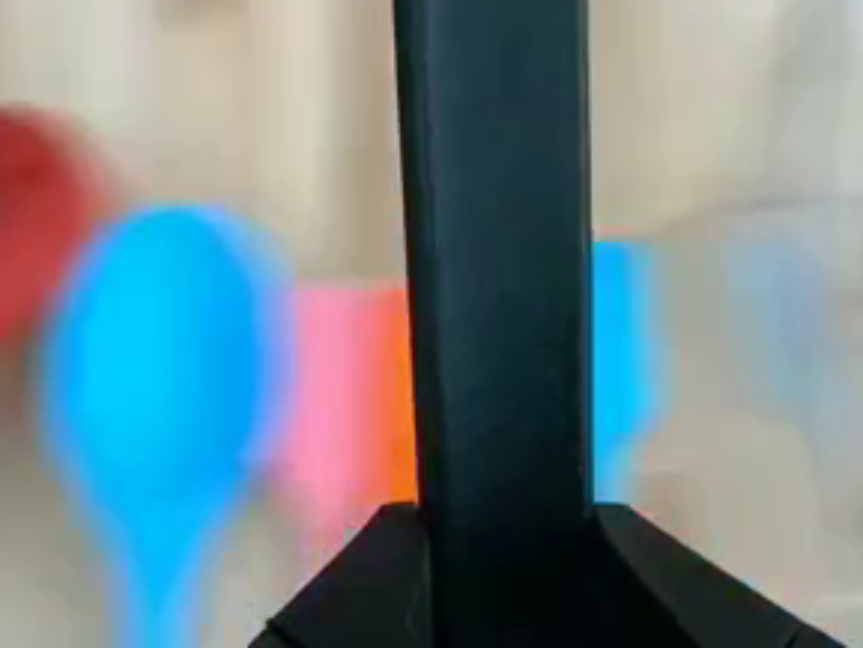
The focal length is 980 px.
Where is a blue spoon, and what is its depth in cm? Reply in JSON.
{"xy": [162, 380], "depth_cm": 25.3}
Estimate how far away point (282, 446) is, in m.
0.264
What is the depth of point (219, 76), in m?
0.302
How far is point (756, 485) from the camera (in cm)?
28.2
